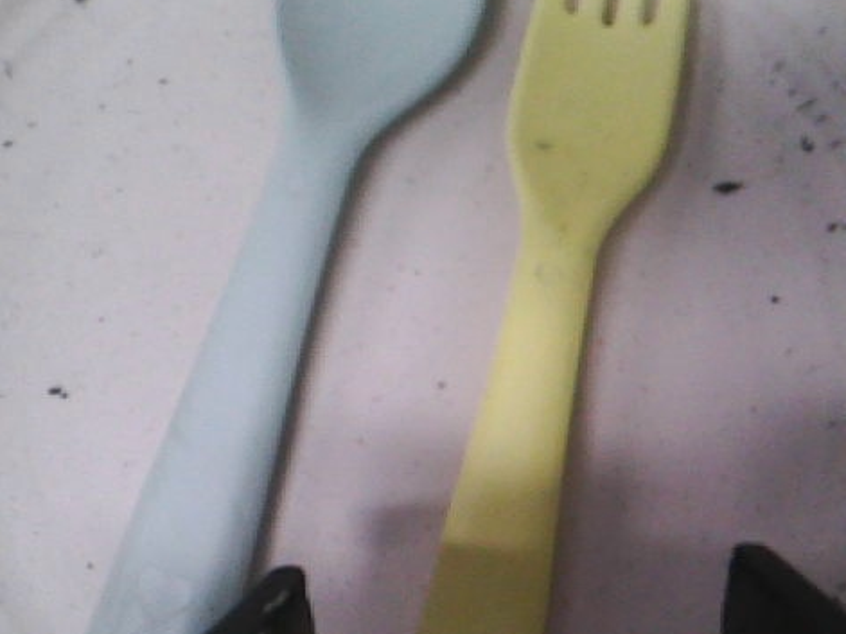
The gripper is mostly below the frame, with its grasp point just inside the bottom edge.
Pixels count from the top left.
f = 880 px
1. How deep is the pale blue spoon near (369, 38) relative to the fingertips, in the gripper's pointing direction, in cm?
Roughly 4.8 cm.
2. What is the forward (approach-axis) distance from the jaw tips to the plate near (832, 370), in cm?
3.6 cm from the fingertips.
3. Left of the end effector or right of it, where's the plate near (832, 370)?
Right, no doubt.
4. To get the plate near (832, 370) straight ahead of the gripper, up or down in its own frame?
In the gripper's frame, the vertical direction toward the plate near (832, 370) is up.
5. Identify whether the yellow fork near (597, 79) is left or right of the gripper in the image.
Right, that's it.
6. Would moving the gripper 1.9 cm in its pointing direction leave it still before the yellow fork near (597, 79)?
yep
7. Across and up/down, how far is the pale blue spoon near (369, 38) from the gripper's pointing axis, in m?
Shift 0.025 m to the left and 0.072 m up.
